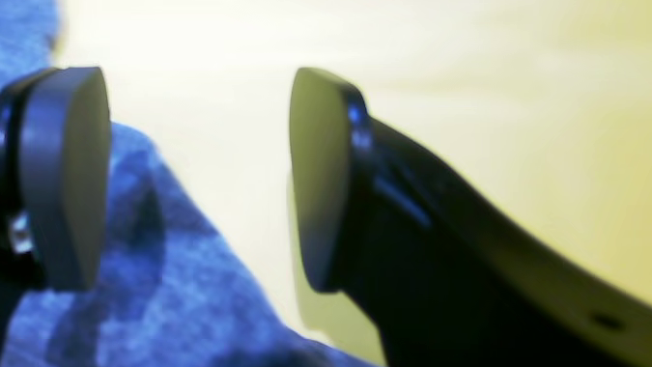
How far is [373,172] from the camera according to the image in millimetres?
86

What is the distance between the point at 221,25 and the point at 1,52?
0.08m

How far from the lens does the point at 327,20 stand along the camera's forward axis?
193mm

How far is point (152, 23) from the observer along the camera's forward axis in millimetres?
184

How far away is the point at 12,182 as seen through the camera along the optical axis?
0.08 metres

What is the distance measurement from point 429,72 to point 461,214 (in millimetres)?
125

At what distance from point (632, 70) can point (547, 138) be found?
0.04 metres

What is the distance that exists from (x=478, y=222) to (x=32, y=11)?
17.3 cm

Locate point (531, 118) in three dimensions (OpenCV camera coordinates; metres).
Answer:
(0.067, -0.023, 0.192)

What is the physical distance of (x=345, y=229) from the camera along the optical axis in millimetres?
91

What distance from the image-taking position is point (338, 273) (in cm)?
9.8

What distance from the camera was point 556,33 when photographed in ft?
0.66

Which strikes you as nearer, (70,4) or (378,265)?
(378,265)

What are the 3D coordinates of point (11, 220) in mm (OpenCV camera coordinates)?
(-50, 6, 78)

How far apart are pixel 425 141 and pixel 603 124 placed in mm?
59

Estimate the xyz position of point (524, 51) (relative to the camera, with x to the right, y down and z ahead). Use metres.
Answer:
(0.068, -0.047, 0.199)

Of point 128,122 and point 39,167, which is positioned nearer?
point 39,167

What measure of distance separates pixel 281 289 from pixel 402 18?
0.11 metres

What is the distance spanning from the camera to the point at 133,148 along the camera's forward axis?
166mm

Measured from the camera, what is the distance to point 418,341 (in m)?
0.08
